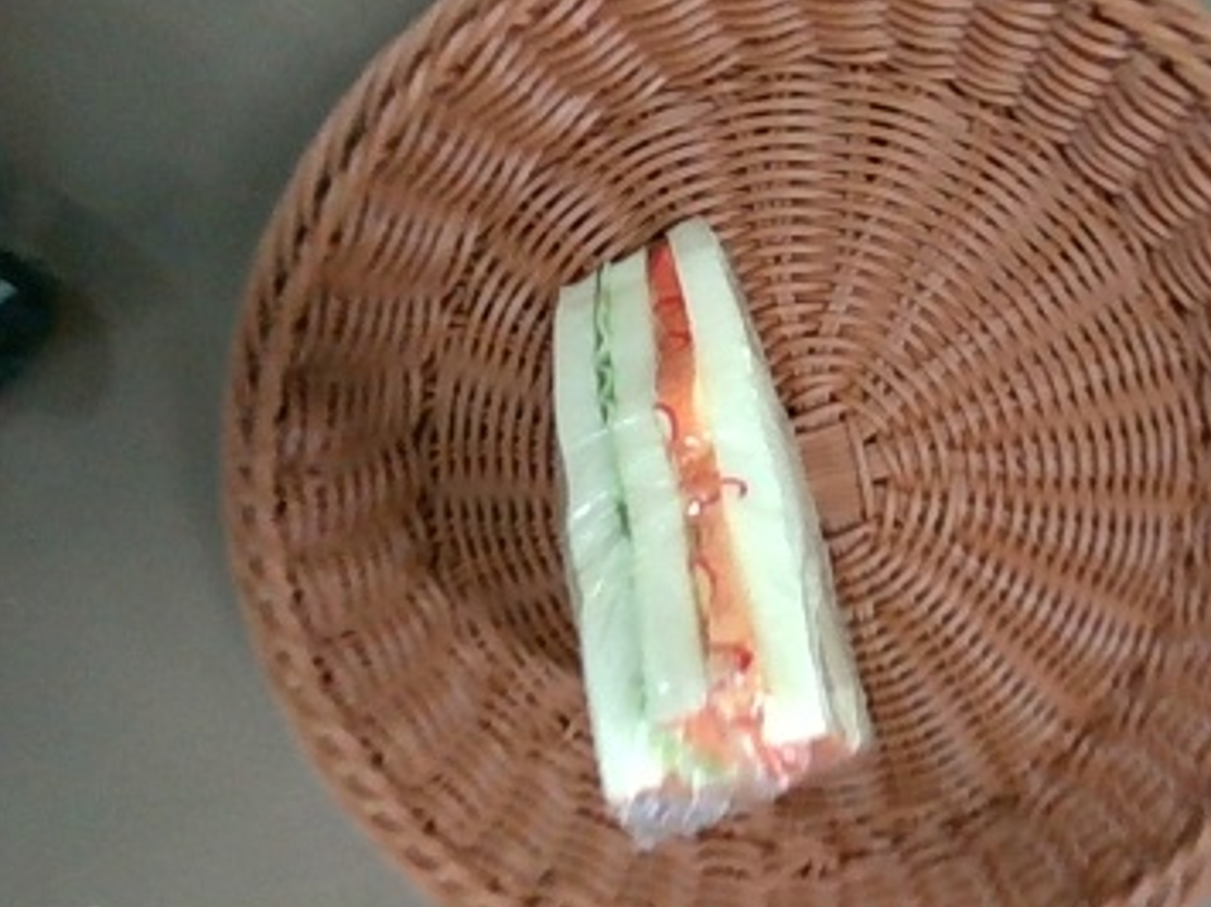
The physical width of the sandwich comes out to 5.6 cm.
From the lens, the sandwich is about 28.4 cm away.
The round reddish-brown wicker basket lies at roughly 35.5 cm from the camera.
